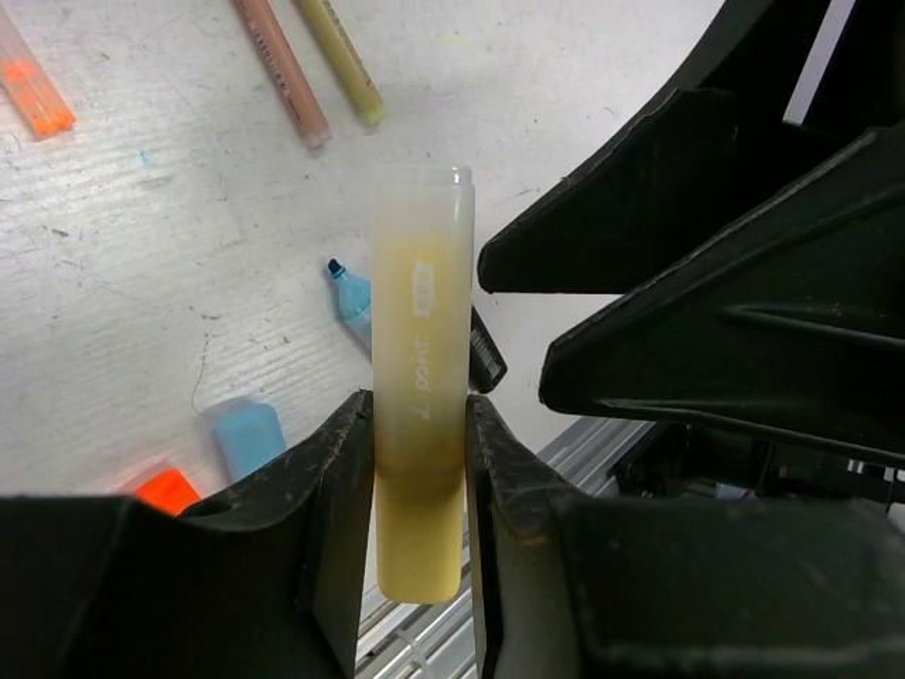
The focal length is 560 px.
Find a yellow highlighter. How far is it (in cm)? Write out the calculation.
Position in the image: (420, 340)
Edges: (423, 164), (423, 603)
Size in pixels = 603 − 164 = 439 px
Real size ≈ 11.1 cm
Distance = focal length × real size / size in pixels = 560 × 11.1 / 439 = 14.2 cm
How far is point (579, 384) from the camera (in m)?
0.102
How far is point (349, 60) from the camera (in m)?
0.243
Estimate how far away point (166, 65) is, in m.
0.205
